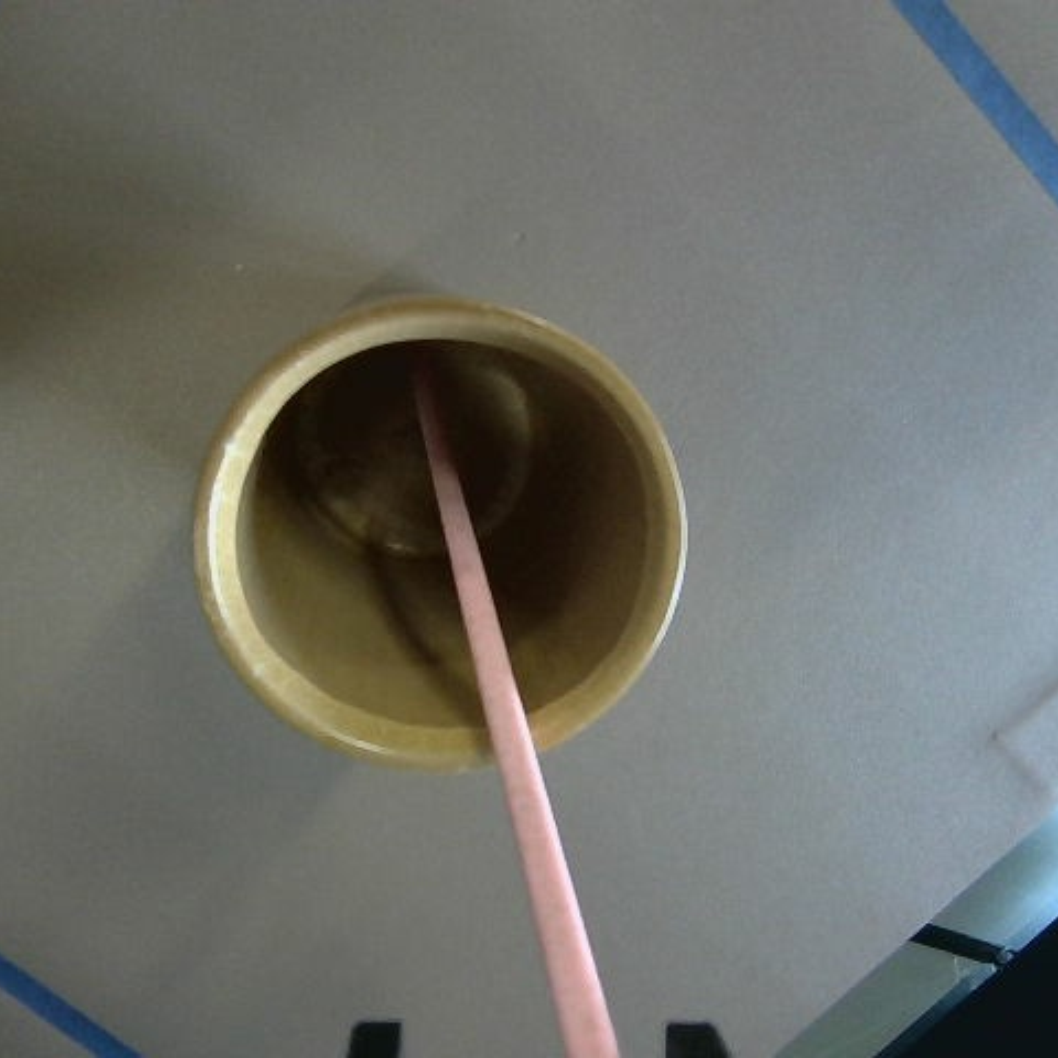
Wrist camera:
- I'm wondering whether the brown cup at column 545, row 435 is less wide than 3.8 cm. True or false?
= False.
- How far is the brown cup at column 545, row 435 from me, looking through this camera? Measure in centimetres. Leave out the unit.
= 27.8
